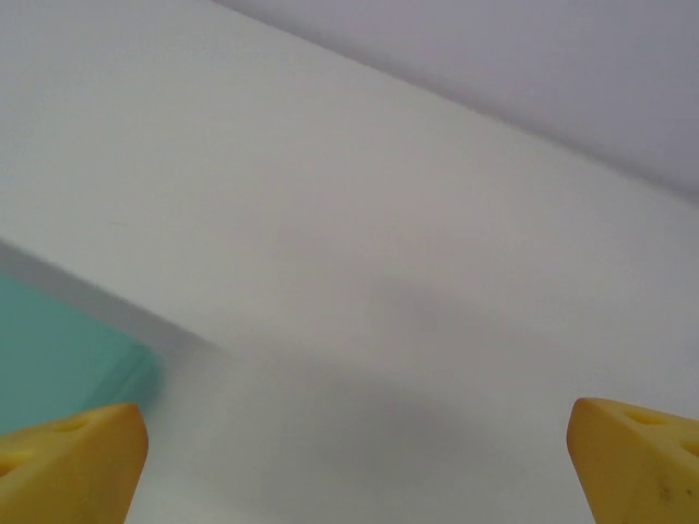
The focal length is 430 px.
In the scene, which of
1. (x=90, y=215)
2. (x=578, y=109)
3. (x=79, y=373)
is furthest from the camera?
(x=578, y=109)

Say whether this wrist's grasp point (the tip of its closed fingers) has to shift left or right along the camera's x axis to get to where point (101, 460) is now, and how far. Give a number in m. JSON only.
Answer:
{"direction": "left", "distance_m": 0.048}

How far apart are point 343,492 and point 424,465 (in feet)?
0.15

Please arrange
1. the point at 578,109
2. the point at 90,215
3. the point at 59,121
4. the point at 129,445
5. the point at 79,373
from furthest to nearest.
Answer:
the point at 578,109 > the point at 59,121 > the point at 90,215 > the point at 79,373 > the point at 129,445

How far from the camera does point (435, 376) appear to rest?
25.2 centimetres

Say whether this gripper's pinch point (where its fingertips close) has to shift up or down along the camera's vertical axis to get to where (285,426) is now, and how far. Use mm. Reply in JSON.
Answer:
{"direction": "down", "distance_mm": 47}

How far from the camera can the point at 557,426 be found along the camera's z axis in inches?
9.95

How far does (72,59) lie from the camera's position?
334 mm

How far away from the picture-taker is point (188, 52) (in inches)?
14.93

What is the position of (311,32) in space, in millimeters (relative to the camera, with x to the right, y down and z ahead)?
(-43, -246, 455)

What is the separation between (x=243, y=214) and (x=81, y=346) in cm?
12.3

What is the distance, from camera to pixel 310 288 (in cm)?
26.6

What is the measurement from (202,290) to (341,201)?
12.3 centimetres

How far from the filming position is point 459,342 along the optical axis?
0.27 meters

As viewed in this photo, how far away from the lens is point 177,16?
409 millimetres

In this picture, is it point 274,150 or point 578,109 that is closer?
point 274,150

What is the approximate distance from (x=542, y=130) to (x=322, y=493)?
408 millimetres

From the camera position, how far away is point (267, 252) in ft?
0.90

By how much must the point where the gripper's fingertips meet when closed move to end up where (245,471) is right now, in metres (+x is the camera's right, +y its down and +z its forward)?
(-0.051, 0.062, 0.104)

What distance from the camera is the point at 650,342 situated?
12.45 inches

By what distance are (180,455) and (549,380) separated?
220mm

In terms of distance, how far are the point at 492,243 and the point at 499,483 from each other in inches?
6.86

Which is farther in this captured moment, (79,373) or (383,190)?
(383,190)

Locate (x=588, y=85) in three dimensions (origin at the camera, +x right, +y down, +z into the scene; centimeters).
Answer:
(22.5, -16.7, 40.3)

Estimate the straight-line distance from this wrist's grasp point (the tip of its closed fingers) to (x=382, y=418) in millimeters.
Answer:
145

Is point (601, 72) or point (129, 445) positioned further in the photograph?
point (601, 72)

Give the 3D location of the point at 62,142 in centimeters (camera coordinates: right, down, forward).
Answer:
(-19.4, -7.9, 28.3)
